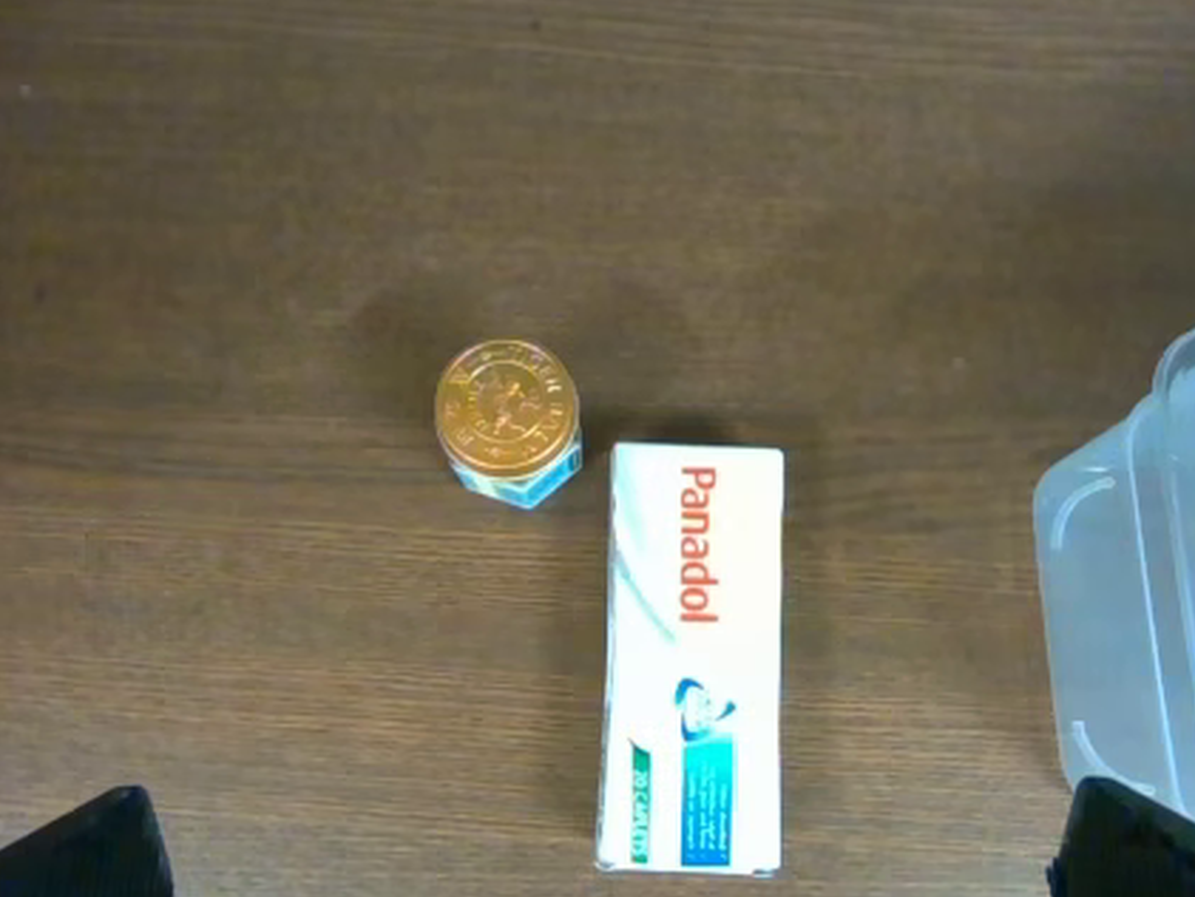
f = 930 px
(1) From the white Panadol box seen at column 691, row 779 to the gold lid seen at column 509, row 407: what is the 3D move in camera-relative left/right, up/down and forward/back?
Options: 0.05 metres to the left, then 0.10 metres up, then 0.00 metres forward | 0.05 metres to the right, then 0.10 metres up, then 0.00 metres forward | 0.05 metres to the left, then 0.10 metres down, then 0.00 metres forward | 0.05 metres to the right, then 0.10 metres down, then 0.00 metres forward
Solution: 0.05 metres to the left, then 0.10 metres up, then 0.00 metres forward
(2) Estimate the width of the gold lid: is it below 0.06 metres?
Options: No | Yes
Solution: Yes
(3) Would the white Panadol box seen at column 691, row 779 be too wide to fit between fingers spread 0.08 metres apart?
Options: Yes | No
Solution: No
